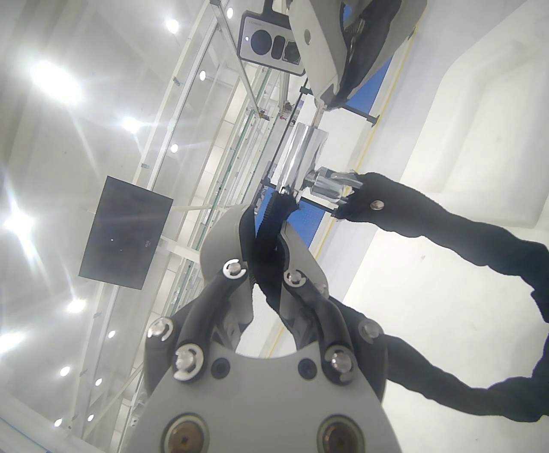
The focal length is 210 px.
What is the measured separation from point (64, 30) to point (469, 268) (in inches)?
188.10

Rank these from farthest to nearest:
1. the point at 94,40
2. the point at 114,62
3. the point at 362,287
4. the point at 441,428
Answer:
the point at 114,62, the point at 94,40, the point at 362,287, the point at 441,428

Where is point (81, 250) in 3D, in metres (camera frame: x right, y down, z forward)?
(-3.347, 0.443, 3.548)

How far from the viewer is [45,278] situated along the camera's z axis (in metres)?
3.16

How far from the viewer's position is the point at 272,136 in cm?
571.9

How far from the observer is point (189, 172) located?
189.29 inches

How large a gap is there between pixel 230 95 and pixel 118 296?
5288 millimetres

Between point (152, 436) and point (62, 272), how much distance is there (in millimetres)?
4910

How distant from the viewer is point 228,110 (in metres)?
5.25

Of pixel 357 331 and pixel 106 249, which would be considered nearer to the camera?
pixel 357 331

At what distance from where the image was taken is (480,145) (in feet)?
0.91

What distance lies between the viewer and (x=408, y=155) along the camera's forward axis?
1785mm

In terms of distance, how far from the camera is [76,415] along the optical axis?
382.5cm

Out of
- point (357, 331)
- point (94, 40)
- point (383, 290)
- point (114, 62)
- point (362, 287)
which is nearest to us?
point (357, 331)

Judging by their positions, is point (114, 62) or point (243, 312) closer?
point (243, 312)

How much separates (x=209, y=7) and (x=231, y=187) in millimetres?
3575

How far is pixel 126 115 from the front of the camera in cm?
352.3

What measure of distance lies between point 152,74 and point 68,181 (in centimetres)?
238.9

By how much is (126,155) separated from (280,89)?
13.999ft

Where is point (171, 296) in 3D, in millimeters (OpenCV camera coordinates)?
(-2215, 1633, 4719)

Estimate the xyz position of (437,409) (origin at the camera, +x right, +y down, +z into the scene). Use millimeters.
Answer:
(191, 205, 203)

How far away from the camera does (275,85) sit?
553.7cm

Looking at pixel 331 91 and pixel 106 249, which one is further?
pixel 106 249
